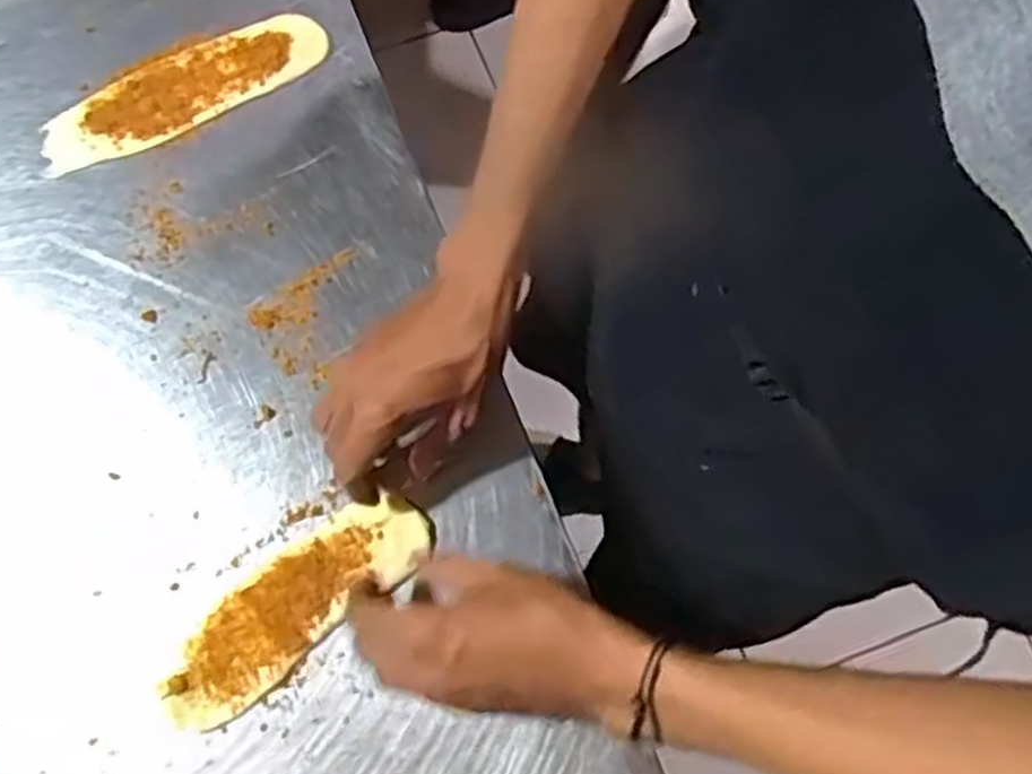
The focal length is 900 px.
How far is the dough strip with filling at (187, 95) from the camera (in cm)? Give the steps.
Edge pixels: (44, 161), (322, 25)
Real size ≈ 22.8 cm
Size in the image = √((322 - 44)² + (161 - 25)²) = 309 px
Depth = focal length · real size / size in the image = 900 · 22.8 / 309 = 66.4 cm
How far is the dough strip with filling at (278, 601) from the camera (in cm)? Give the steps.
Edge pixels: (167, 715), (412, 507)
Real size ≈ 20.2 cm
Size in the image = √((412 - 167)² + (715 - 507)²) = 321 px
Depth = focal length · real size / size in the image = 900 · 20.2 / 321 = 56.6 cm
